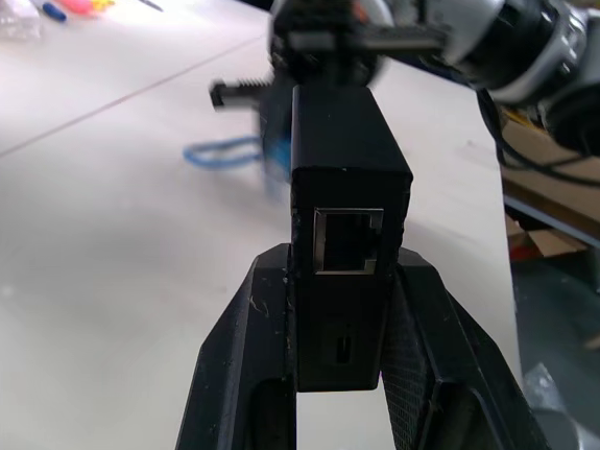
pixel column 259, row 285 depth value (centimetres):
8
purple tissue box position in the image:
Not found
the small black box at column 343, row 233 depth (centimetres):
7
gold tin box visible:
0
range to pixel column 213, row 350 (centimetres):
6
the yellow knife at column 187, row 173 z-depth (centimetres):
No yellow knife in view
